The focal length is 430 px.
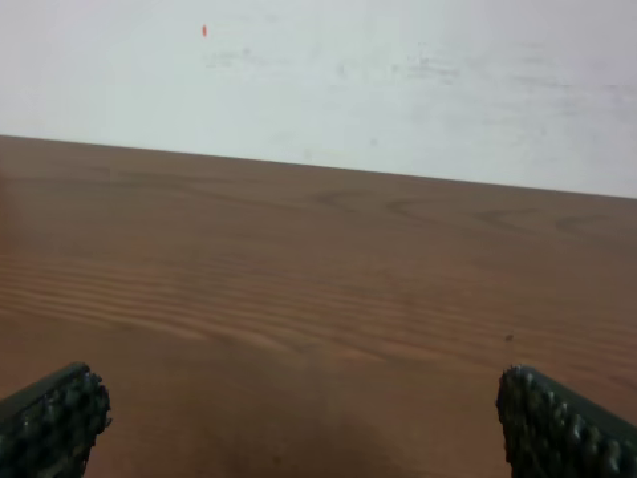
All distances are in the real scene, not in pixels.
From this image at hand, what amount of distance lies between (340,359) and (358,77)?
14.95 inches

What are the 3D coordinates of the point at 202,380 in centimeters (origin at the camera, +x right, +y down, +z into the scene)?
(-8.0, 9.7, 29.3)

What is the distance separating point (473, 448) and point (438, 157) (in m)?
0.420

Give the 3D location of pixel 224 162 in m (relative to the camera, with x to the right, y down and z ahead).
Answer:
(-0.132, -0.108, 0.605)

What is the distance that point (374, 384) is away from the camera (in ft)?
0.987

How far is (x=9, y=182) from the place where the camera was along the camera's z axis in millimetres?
516

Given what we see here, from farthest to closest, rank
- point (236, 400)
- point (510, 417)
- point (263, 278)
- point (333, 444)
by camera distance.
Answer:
point (263, 278)
point (236, 400)
point (333, 444)
point (510, 417)

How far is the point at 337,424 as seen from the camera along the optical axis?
27.3 cm

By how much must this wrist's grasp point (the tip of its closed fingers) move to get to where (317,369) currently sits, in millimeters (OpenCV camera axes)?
(3, 60, 213)

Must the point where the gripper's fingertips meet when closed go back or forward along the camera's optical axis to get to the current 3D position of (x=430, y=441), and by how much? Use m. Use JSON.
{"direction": "forward", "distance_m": 0.172}

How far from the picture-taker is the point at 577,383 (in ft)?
1.031

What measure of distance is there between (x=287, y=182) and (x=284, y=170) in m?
0.039

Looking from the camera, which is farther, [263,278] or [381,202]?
[381,202]

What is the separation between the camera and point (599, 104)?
0.554 metres

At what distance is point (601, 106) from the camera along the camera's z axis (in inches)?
21.83

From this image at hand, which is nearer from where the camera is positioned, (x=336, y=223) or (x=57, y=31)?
(x=336, y=223)

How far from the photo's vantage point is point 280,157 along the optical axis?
24.30 inches

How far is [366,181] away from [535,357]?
31.8 cm

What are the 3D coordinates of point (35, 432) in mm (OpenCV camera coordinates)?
(-51, 35, 75)

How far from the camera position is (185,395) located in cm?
28.2

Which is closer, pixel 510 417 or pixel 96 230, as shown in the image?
pixel 510 417

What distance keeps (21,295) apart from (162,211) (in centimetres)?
16.9

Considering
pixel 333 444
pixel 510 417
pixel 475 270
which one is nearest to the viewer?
pixel 510 417

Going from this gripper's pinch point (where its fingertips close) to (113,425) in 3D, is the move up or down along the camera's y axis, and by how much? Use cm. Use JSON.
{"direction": "down", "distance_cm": 8.1}

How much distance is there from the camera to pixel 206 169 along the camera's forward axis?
0.583 meters

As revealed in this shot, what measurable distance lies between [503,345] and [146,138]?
1.746 feet

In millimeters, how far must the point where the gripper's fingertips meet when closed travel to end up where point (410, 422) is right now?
211
